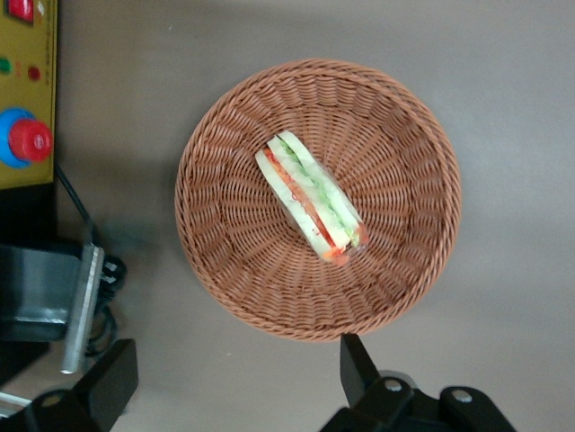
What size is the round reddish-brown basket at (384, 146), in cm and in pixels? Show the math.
True size ≈ 28.9 cm
Opposite edges: (177, 182), (458, 217)
Apparent size = √((458 - 177)² + (217 - 182)²) = 283 px
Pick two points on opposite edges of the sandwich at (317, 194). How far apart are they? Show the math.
True size ≈ 5.1 cm
Opposite edges: (290, 214), (335, 181)
Apparent size = √((335 - 290)² + (214 - 181)²) = 56 px
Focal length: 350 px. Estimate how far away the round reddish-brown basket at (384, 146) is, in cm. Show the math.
Distance = focal length · true size / apparent size = 350 · 28.9 / 283 = 35.7 cm
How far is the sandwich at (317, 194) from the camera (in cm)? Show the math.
Distance = focal length · true size / apparent size = 350 · 5.1 / 56 = 31.9 cm
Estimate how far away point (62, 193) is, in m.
0.427
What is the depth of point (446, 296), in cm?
42.8
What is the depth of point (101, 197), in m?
0.426
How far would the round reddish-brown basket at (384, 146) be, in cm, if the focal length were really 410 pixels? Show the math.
Distance = focal length · true size / apparent size = 410 · 28.9 / 283 = 41.9 cm
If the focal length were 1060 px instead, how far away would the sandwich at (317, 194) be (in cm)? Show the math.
Distance = focal length · true size / apparent size = 1060 · 5.1 / 56 = 96.5 cm
